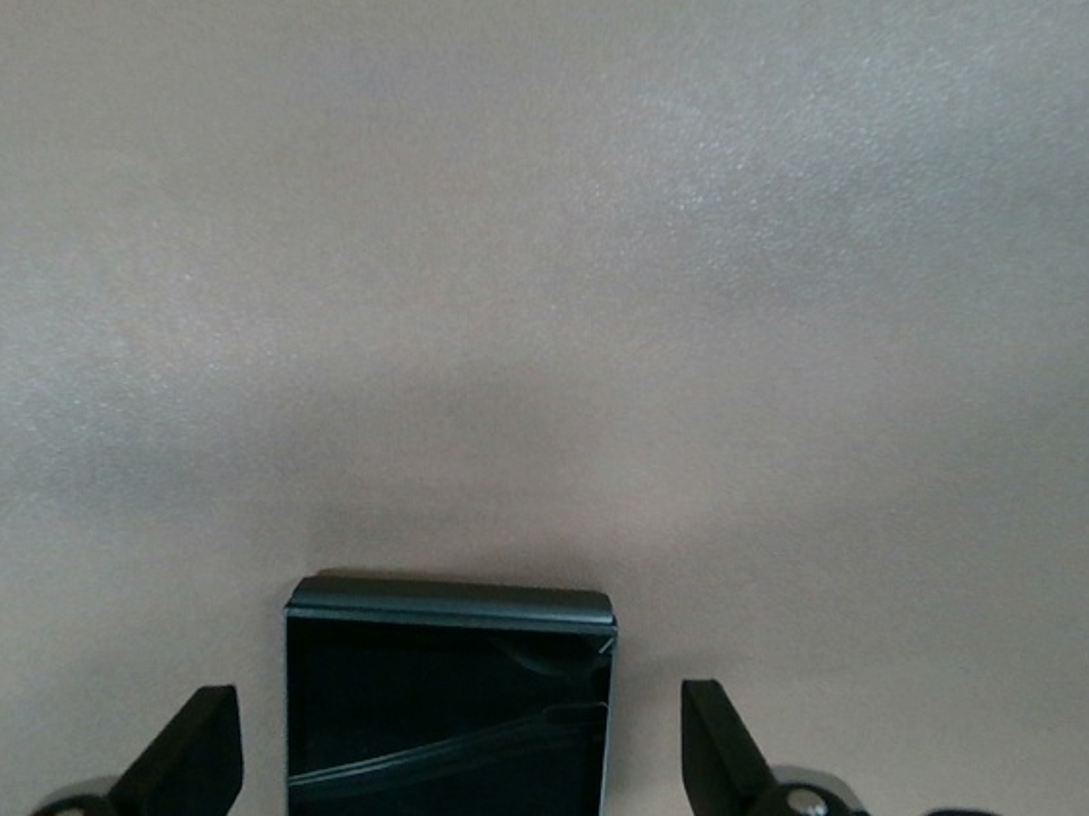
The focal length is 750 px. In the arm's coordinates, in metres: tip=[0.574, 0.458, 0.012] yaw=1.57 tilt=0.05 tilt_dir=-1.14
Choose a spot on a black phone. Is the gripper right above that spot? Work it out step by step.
Black phone: pixel (448, 733)
Spot straight below the gripper: (461, 696)
Gap right in the picture ≈ -0.002 m
Gap up in the picture ≈ -0.007 m
Picture right, in the arm's axes = (cos(yaw), sin(yaw)) = (cos(1.57), sin(1.57)) = (0.001, 1.000)
Picture up, in the arm's axes = (-sin(yaw), cos(yaw)) = (-1.000, 0.001)
Move = gap right × picture right + gap up × picture up = -0.002 × (0.001, 1.000) + (-0.007) × (-1.000, 0.001) = (0.007, -0.002) m
New position = tip + move = (0.574, 0.458) + (0.007, -0.002) = (0.581, 0.456) m
Distance to move = √(0.007² + (-0.002)²) = 0.007 m
Lined up (within 0.02 m)? 0.007 < 0.02, so yes
